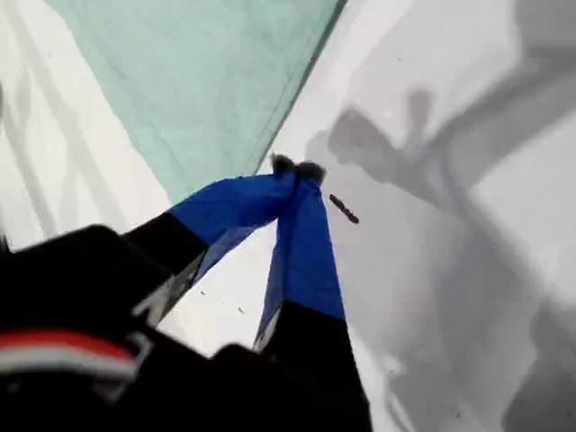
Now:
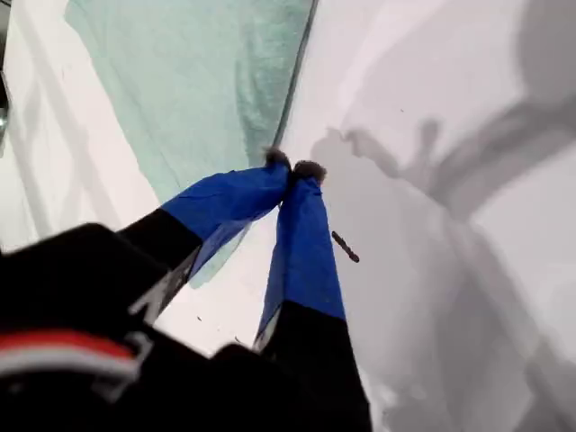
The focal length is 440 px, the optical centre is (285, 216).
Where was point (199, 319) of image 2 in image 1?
[203, 293]
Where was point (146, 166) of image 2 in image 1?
[138, 146]
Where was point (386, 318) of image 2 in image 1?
[386, 284]
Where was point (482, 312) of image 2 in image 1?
[484, 273]
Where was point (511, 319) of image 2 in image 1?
[513, 278]
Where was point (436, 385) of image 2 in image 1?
[439, 349]
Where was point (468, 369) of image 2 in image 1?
[471, 331]
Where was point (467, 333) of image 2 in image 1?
[469, 295]
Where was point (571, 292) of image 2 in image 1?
out of view
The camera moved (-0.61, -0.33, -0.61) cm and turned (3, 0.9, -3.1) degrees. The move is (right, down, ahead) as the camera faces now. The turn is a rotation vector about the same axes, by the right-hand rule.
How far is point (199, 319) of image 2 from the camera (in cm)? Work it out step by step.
Same point in image 1: (203, 293)
Lens distortion: small
With the camera's turn undone = (203, 293) rotated by (-3, -0.9, 3.1) degrees = (190, 312)
Parallax in x = 190 − 199 = -9 px, too small to triangulate
Depth by eye ≈ 32.8 cm
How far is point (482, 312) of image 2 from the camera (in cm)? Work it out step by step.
Same point in image 1: (484, 273)
Lens distortion: small
With the camera's turn undone = (484, 273) rotated by (-3, -0.9, 3.1) degrees = (473, 307)
Parallax in x = 473 − 482 = -9 px, too small to triangulate
Depth by eye ≈ 18.0 cm
